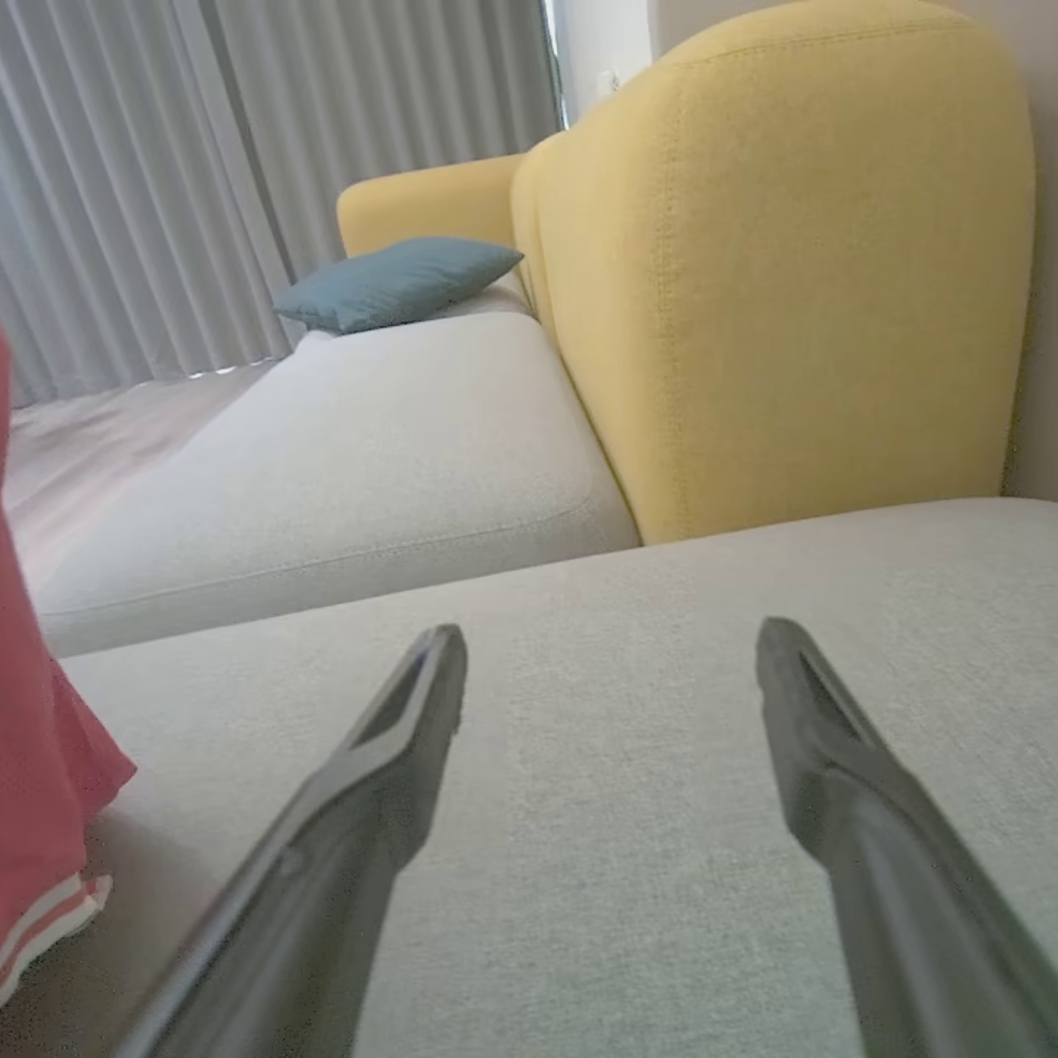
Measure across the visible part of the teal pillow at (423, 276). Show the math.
Physical size ≈ 54.2 cm
Edge pixels: (291, 318), (510, 249)
Size in pixels = √((510 - 291)² + (318 - 249)²) = 230 px
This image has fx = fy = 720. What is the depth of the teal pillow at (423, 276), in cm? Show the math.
Depth = focal length × physical size / size in pixels = 720 × 54.2 / 230 = 169.7 cm
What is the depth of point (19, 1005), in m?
0.23
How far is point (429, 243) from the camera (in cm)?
177.7
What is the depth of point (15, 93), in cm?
289.8
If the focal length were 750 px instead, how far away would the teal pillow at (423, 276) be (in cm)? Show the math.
Depth = focal length × physical size / size in pixels = 750 × 54.2 / 230 = 176.7 cm
